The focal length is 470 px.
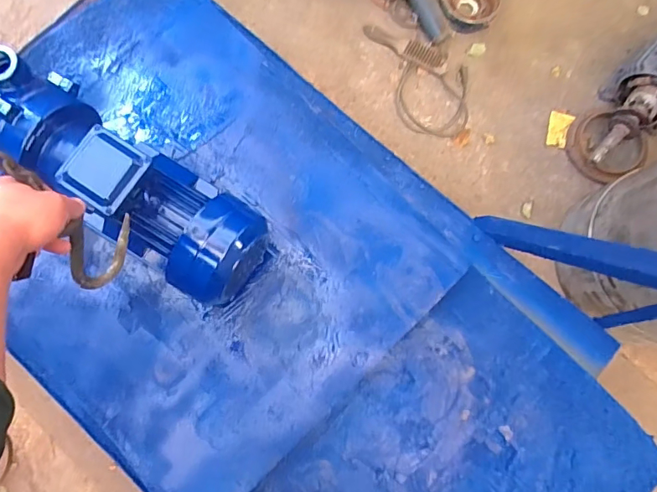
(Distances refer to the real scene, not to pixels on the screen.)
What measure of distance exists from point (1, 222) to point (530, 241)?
2.749 ft

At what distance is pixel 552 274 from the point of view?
1158 millimetres

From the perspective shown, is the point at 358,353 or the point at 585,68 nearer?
the point at 358,353

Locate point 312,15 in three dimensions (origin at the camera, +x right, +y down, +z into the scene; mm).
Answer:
(-46, -645, 1316)

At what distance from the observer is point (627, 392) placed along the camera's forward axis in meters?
1.13

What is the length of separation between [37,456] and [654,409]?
1.40 meters

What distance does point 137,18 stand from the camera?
1.02 metres

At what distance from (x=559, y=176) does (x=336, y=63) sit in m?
0.66

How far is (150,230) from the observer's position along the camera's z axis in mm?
741

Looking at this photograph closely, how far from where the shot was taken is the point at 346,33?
1.30 meters

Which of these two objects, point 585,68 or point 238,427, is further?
point 585,68

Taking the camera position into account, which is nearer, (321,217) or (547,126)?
(321,217)

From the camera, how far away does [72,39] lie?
3.258 ft

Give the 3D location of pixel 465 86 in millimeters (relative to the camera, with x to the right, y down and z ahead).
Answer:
(367, -427, 1271)

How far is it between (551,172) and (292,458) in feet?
3.16

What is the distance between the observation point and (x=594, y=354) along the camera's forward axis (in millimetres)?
909

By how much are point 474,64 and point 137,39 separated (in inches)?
33.97

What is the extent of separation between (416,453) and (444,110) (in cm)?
85.6

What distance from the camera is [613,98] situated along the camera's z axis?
49.79 inches

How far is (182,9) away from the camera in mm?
1025

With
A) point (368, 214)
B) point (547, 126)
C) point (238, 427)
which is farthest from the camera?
point (547, 126)

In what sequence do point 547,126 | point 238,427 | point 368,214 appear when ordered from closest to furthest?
point 238,427 < point 368,214 < point 547,126

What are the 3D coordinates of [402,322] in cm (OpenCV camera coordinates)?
(13.7, 14.1, 86.9)
